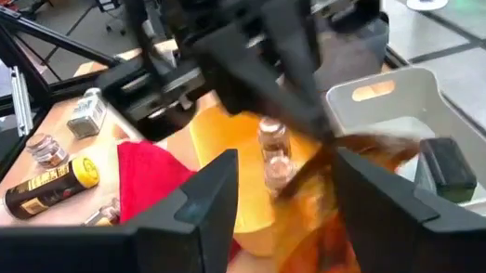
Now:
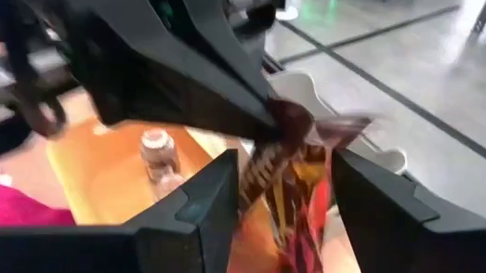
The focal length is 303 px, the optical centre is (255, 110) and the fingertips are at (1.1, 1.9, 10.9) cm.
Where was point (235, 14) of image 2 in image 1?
[333, 12]
